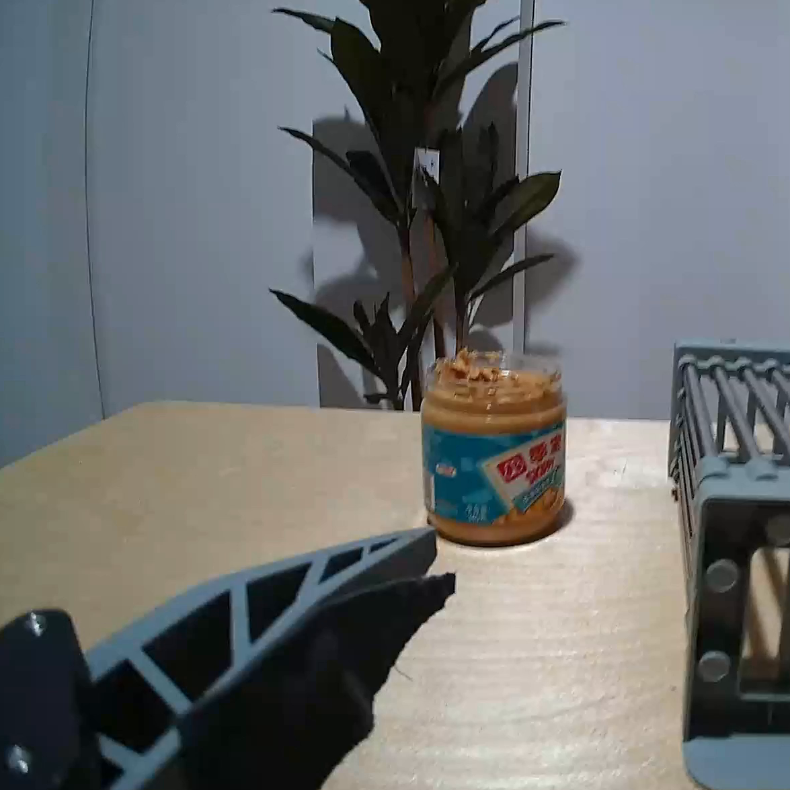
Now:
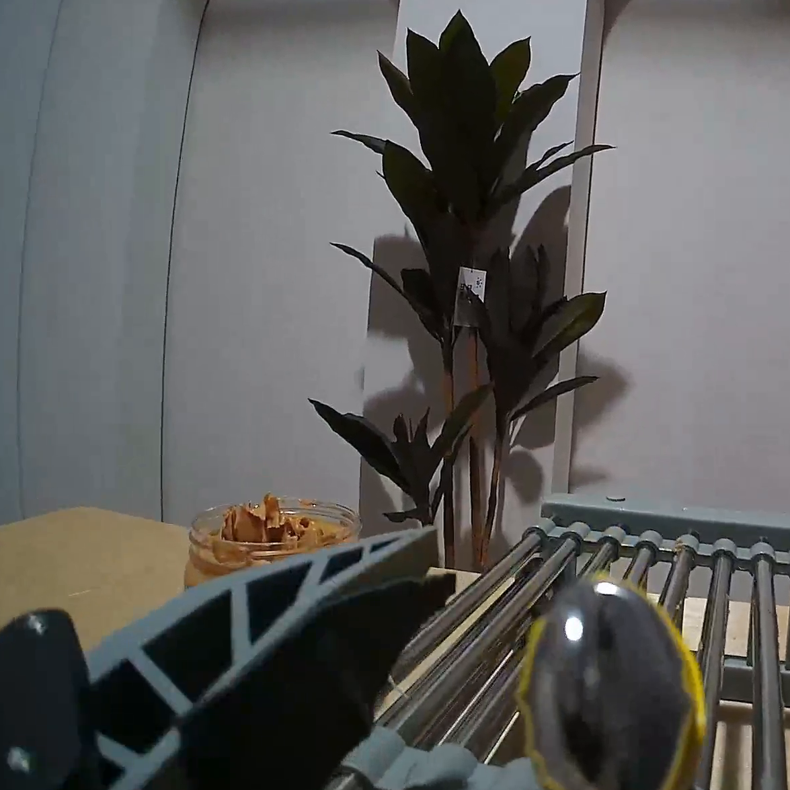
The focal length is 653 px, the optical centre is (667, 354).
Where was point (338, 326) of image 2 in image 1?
[280, 213]
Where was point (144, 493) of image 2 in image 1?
[84, 402]
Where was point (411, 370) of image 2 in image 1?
[361, 254]
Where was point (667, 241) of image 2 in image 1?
[612, 119]
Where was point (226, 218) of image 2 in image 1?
[144, 108]
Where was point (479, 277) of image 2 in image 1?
[432, 158]
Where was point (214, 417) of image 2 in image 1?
[150, 317]
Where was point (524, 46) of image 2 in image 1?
out of view
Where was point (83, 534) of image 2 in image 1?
[178, 423]
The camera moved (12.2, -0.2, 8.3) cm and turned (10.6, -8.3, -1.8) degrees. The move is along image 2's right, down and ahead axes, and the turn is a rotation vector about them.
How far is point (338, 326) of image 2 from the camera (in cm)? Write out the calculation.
Match in image 1: (280, 213)
Lens distortion: too large to triangulate
Depth ≈ 177.6 cm
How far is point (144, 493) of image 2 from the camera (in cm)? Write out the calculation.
Match in image 1: (84, 402)
Lens distortion: too large to triangulate
Depth ≈ 178.3 cm
